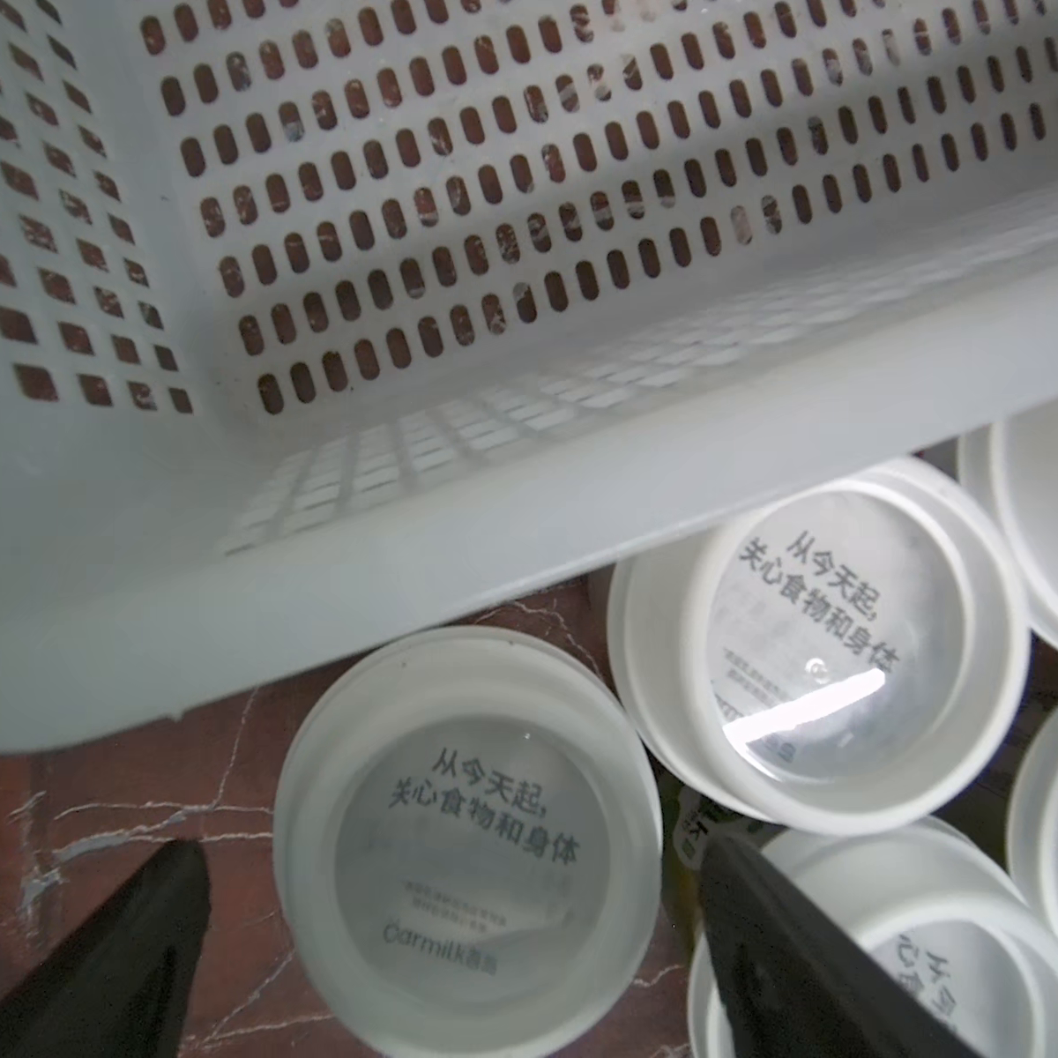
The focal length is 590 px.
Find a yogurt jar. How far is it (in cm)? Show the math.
Pixel: (467, 835)
Edges: (273, 841), (660, 841)
Size in the image = 660 - 273 = 387 px
Real size ≈ 6.8 cm
Distance = focal length * real size / size in the image = 590 * 6.8 / 387 = 10.4 cm
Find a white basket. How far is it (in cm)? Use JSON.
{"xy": [44, 541], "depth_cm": 9.5}
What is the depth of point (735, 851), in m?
0.087
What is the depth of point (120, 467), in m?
0.123
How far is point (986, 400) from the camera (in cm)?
7.3
